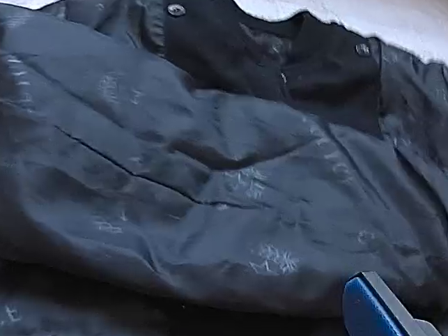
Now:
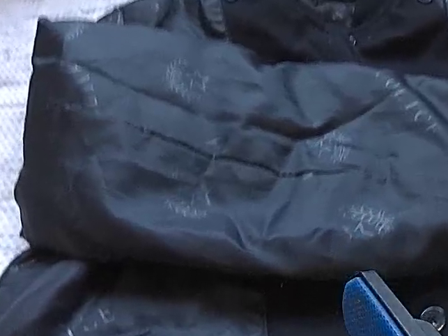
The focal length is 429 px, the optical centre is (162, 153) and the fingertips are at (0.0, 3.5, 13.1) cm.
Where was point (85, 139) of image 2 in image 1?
[13, 136]
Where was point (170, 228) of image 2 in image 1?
[85, 240]
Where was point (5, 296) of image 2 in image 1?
out of view
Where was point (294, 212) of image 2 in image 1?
[205, 241]
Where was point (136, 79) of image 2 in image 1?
[72, 82]
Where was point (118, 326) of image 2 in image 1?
[24, 327]
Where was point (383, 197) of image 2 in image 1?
[290, 240]
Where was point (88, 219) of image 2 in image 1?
[6, 218]
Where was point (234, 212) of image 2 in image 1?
[147, 233]
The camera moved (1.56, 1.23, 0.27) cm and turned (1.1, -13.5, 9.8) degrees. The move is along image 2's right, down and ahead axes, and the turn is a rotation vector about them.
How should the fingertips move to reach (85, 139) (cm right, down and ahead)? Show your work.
Match in image 1: (13, 136)
Lens distortion: too large to triangulate
Depth by eye ≈ 23.9 cm
Right of the camera = (x − centre x) × depth / focal length = (85 − 162) × 23.9 / 429 = -4.3 cm
Down from the camera = (y − centre y) × depth / focal length = (139 − 153) × 23.9 / 429 = -0.8 cm
Offset = (right, down, depth) − fingertips = (-4.3, -0.8, 23.9) − (0.0, 3.5, 13.1) = (-4.3, -4.3, 10.8) cm
Between the fingers? no
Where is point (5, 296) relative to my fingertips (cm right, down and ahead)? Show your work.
Match in image 1: out of view, so can't triangulate
Depth by eye ≈ 20.7 cm
Right of the camera ≈ -8.3 cm
Down from the camera ≈ 7.5 cm
Offset = (right, down, depth) − fingertips = (-8.3, 7.5, 20.7) − (0.0, 3.5, 13.1) = (-8.3, 4.0, 7.6) cm
Between the fingers? no
